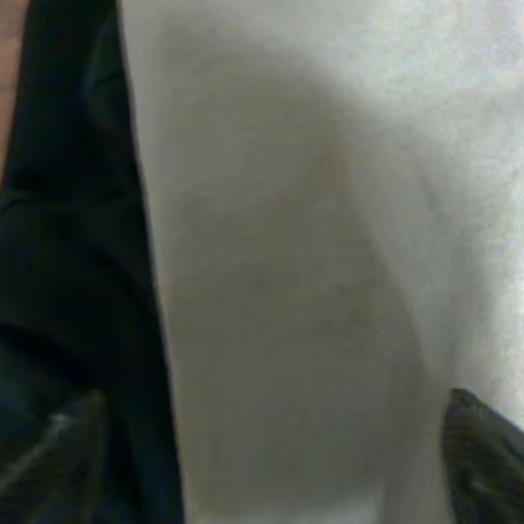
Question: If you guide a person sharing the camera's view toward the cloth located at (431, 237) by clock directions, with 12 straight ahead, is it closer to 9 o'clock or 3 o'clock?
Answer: 3 o'clock

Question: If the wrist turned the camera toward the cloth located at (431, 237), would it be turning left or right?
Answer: right

